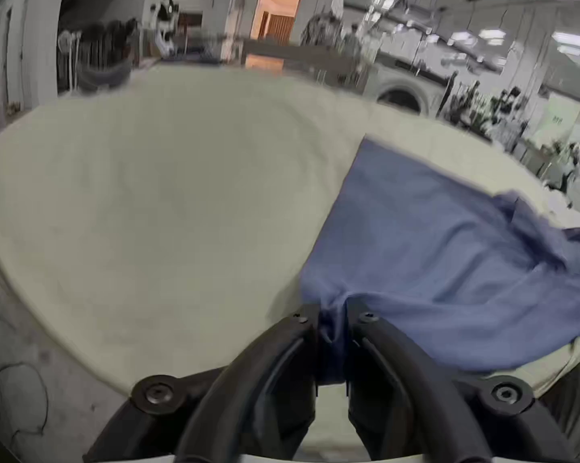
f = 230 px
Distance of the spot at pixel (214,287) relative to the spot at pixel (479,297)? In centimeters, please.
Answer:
The vector from the spot at pixel (479,297) to the spot at pixel (214,287) has a length of 25 centimetres.
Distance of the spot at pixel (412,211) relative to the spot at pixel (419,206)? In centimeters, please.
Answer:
The vector from the spot at pixel (419,206) to the spot at pixel (412,211) has a length of 2 centimetres.
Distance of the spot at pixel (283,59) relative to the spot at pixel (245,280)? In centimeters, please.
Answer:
The vector from the spot at pixel (245,280) to the spot at pixel (283,59) has a length of 142 centimetres.
